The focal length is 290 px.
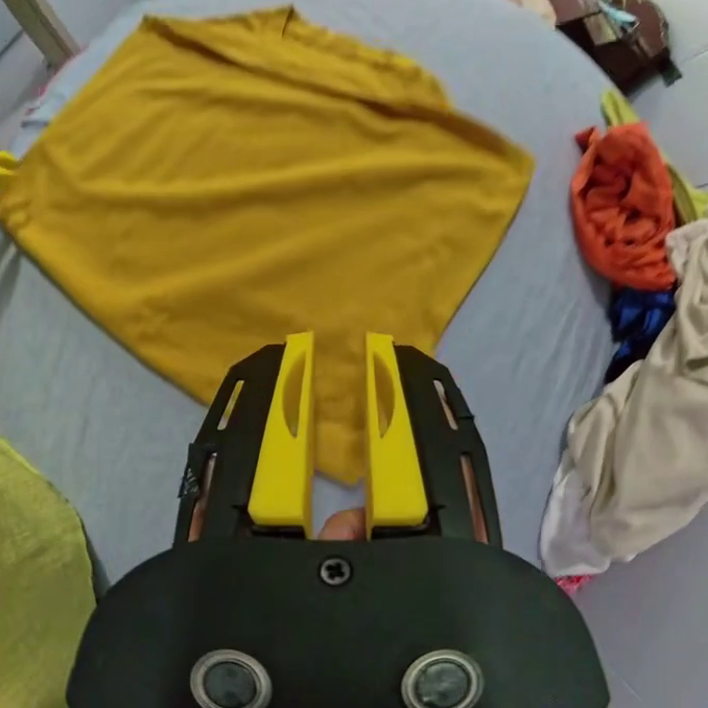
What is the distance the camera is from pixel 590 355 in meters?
0.396

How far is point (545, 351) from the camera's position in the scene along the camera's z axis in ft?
1.213

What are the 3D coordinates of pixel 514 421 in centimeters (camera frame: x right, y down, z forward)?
(22.0, 9.2, 36.1)

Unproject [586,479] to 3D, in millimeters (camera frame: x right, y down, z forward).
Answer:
(343, 184, 325)

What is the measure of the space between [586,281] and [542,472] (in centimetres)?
31.8

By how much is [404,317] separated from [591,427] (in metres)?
0.324

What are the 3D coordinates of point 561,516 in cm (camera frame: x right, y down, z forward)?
(34.2, 26.5, 36.4)

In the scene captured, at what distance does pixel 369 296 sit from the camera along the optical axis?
12.29 inches

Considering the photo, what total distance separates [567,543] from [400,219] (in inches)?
22.25

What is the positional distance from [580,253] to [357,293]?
0.398 metres

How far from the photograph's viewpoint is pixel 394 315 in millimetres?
319

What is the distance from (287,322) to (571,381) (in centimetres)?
42.9

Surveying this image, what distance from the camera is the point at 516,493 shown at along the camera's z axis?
369mm

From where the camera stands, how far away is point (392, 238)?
31.2cm

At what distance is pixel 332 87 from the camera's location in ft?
0.872

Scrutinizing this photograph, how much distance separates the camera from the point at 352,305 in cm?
30.8

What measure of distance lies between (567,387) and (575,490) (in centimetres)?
16.2

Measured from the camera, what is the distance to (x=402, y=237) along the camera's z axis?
0.314 metres
